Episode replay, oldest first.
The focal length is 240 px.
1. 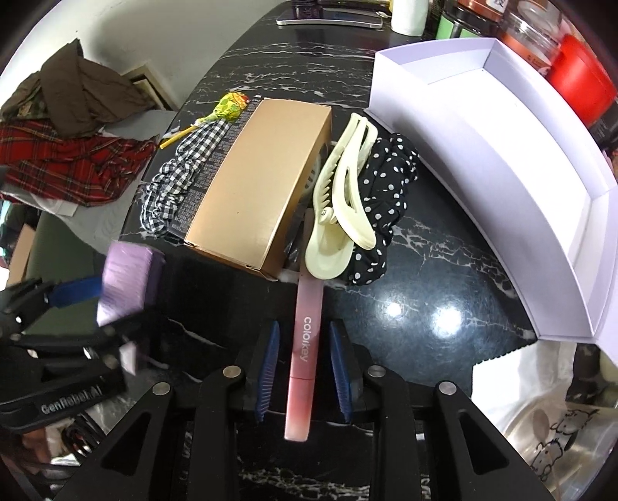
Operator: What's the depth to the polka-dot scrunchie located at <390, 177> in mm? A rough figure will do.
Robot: 113 mm
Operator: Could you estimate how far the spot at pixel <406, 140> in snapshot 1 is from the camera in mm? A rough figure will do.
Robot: 119 mm
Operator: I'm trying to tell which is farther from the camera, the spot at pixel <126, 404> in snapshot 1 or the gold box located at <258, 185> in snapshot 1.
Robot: The spot at pixel <126, 404> in snapshot 1
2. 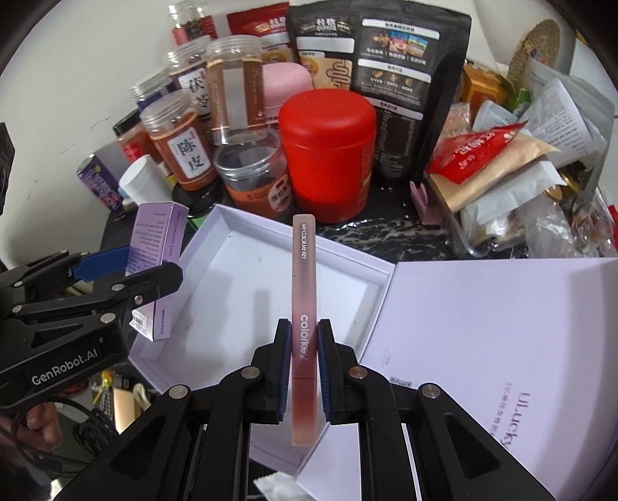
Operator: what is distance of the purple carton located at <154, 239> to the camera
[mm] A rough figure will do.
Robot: 130 mm
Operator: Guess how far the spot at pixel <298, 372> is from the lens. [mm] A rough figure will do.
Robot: 110 mm
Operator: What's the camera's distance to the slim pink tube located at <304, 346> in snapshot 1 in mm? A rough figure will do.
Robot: 114 mm
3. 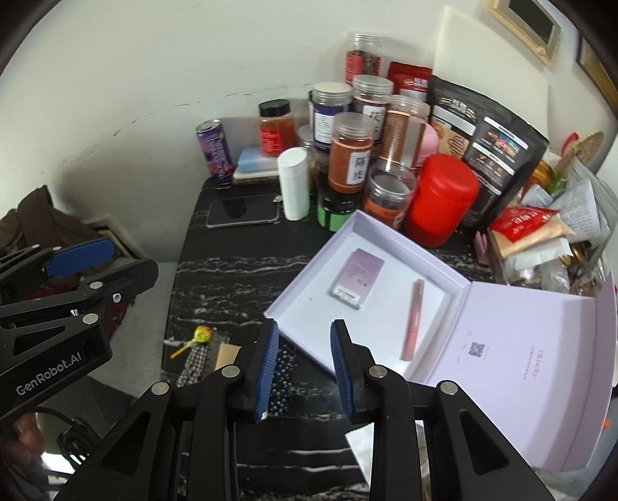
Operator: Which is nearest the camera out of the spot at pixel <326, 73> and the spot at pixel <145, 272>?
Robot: The spot at pixel <145, 272>
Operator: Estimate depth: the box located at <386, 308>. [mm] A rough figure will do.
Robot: 343 mm
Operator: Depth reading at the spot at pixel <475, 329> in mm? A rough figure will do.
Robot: 241 mm
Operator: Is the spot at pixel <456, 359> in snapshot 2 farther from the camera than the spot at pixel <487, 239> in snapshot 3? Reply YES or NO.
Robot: NO
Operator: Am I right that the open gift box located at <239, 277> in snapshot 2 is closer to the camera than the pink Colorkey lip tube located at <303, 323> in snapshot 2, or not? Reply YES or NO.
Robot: NO
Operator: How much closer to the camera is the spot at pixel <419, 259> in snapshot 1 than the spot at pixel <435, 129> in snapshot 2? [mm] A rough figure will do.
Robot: 80 mm
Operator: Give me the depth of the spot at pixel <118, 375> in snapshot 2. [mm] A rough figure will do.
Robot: 232 mm
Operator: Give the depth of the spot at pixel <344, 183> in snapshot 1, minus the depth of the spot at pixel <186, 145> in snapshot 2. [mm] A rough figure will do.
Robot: -101 mm
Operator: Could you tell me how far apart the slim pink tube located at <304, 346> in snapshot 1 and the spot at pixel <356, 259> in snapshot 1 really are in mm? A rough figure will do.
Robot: 51 mm
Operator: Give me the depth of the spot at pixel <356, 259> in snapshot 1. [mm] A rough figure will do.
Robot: 112 mm
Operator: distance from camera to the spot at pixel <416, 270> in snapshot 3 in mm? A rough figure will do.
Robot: 367 mm
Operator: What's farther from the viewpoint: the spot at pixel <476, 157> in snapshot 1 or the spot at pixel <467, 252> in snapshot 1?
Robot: The spot at pixel <467, 252> in snapshot 1
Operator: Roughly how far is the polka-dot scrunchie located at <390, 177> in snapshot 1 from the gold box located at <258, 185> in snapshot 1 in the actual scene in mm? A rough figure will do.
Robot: 67 mm
